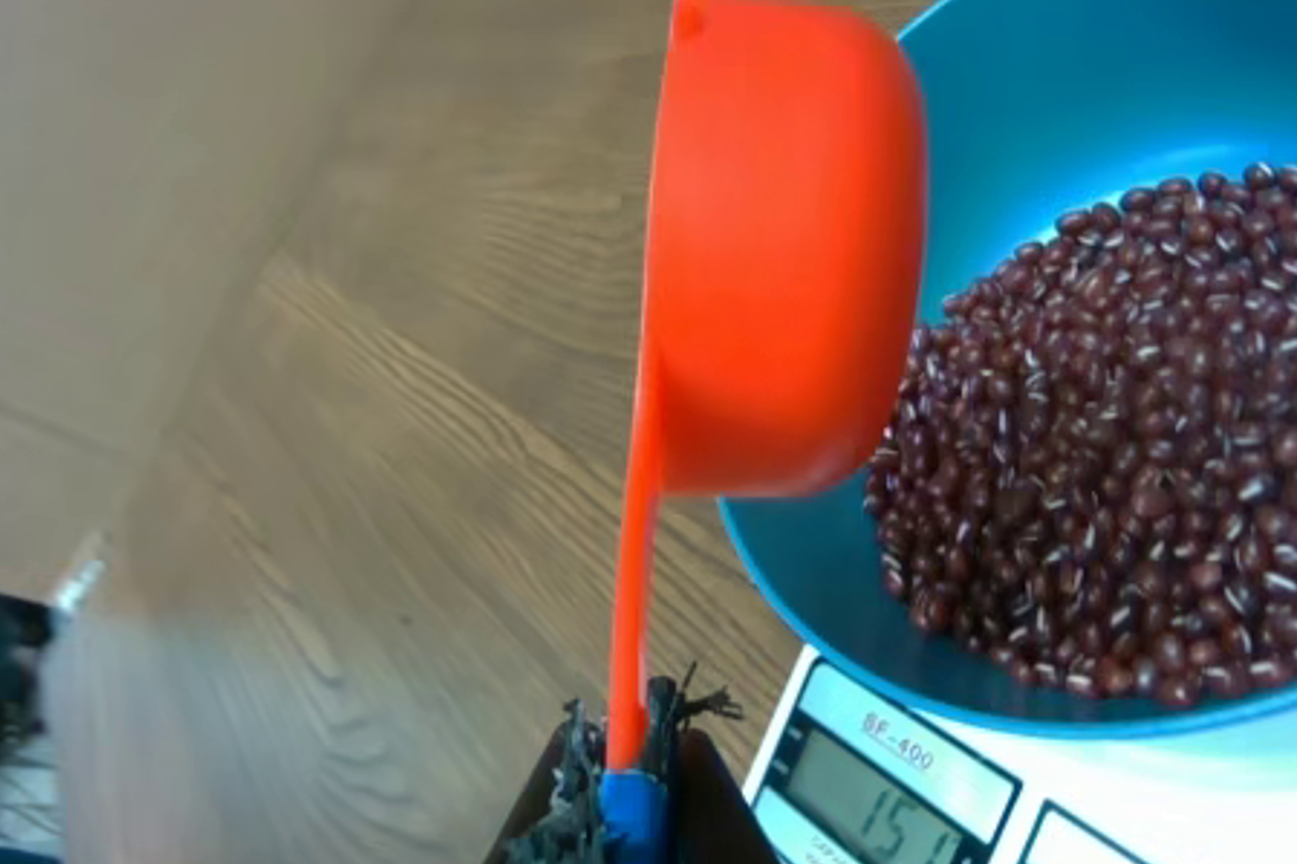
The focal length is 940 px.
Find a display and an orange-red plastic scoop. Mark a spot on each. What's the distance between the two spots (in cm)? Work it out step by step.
Display: pixel (844, 793), depth ≈ 25.1 cm
Orange-red plastic scoop: pixel (787, 197), depth ≈ 9.8 cm
Gap across the image ≈ 12.7 cm
Depth gap = 25.1 - 9.8 = 15.3 cm
Total distance = √(gap across the image² + depth gap²) = √(12.7² + 15.3²) = 19.9 cm
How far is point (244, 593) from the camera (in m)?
0.595
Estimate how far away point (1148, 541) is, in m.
0.183
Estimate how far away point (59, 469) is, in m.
0.798
